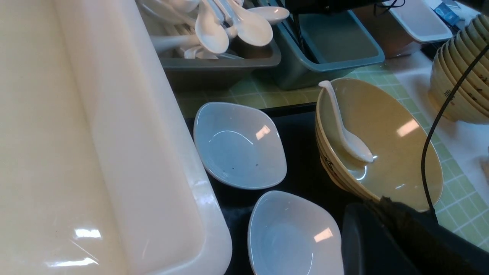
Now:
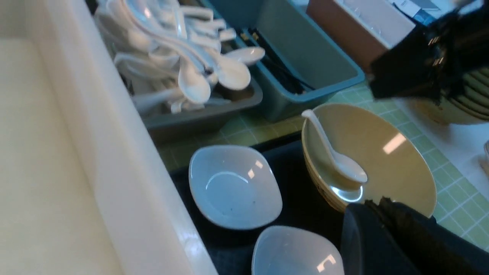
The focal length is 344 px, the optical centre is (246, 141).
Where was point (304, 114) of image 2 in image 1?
[321, 84]
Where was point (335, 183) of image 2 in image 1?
[341, 159]
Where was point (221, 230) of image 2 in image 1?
[222, 185]
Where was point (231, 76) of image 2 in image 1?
[251, 32]
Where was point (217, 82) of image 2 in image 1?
[236, 36]
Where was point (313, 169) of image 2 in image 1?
[324, 139]
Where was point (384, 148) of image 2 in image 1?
[396, 131]
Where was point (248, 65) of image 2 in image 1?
[271, 23]
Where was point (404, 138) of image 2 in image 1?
[417, 125]
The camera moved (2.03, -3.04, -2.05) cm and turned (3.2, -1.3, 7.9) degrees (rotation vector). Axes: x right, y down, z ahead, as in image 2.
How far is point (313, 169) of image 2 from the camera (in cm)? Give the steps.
Same point in image 1: (324, 139)
Lens distortion: small
With the camera's turn undone = (324, 139) rotated by (-3.2, 1.3, -7.9) degrees = (333, 147)
Parallax in y = 147 − 169 = -22 px
Pixels from centre = 147 − 141 = 6 px
Depth = (focal length × move down − pixels from centre × move ahead) ÷ parallax = (344 × (-3.04) − 6 × (-2.05)) ÷ (-22) = (-1045.76 − (-12.3)) ÷ (-22) = -1033.46 ÷ (-22) = 47.0 cm
